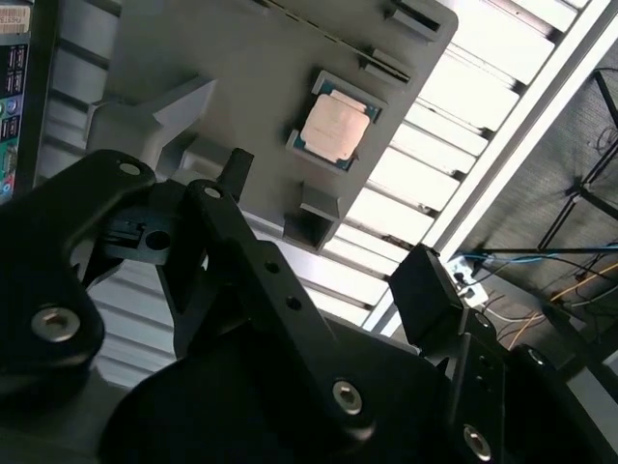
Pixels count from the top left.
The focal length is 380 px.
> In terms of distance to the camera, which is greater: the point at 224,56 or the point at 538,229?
The point at 538,229.
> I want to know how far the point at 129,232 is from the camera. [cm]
I'd estimate 9 centimetres.
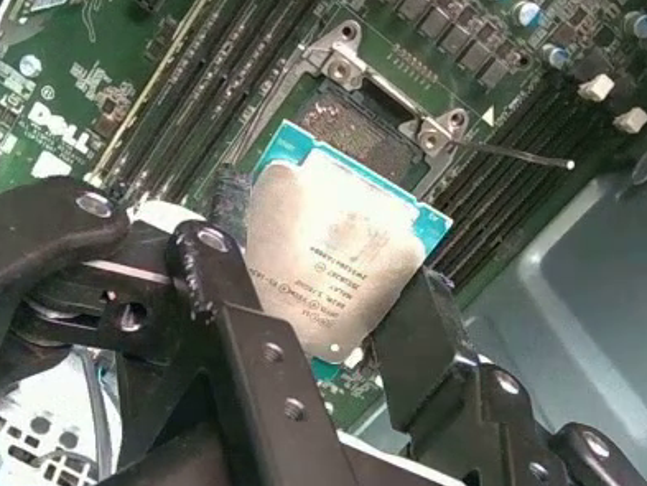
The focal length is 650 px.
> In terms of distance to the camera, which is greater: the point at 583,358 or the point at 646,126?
The point at 646,126.
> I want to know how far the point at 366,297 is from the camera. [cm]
I'd estimate 15 centimetres.
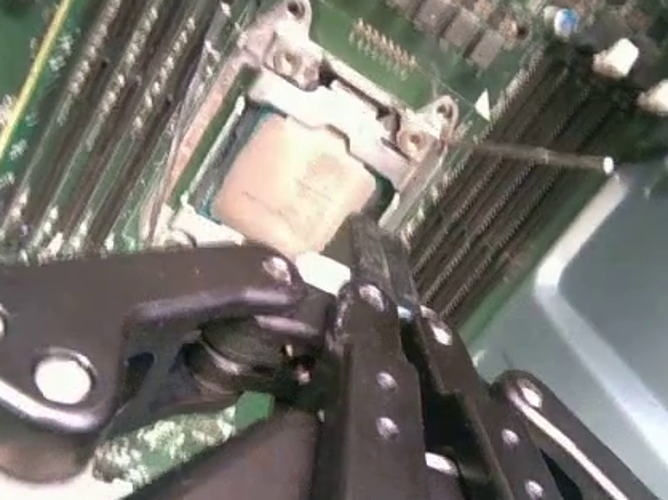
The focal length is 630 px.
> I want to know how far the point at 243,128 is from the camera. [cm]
I'd estimate 20 centimetres.
